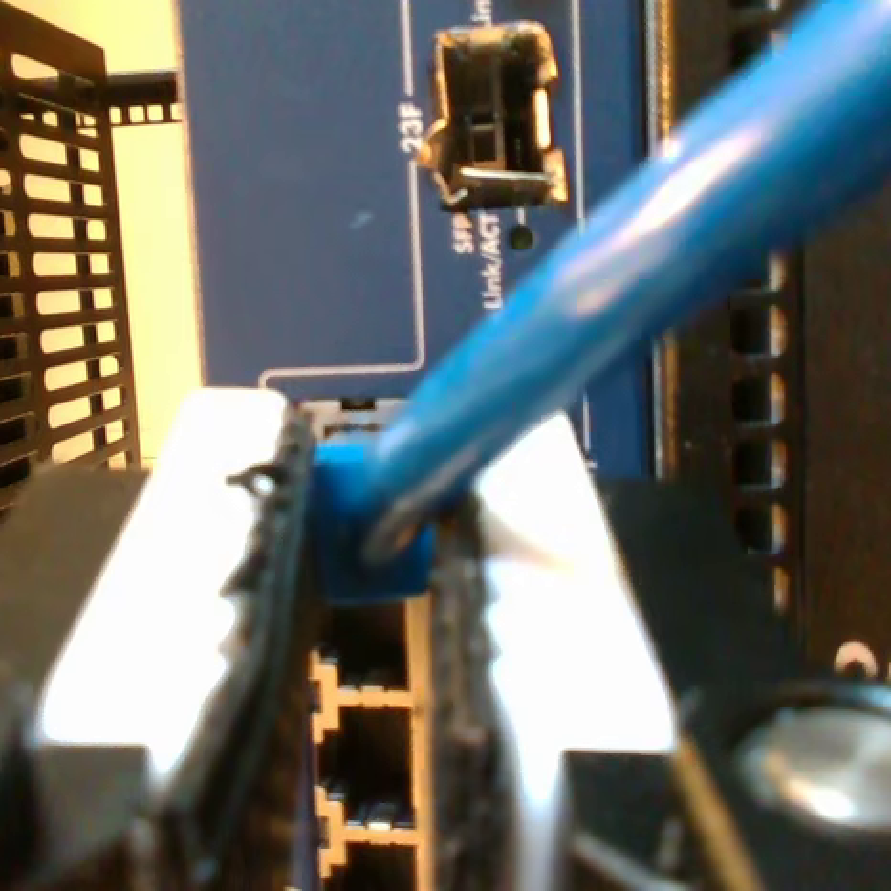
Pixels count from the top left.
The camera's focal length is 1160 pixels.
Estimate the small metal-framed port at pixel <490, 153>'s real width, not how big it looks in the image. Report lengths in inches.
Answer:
0.4 inches
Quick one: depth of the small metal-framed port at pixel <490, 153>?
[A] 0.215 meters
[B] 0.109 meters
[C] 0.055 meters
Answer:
[B]
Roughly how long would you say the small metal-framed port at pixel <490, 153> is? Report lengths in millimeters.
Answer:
16 millimeters
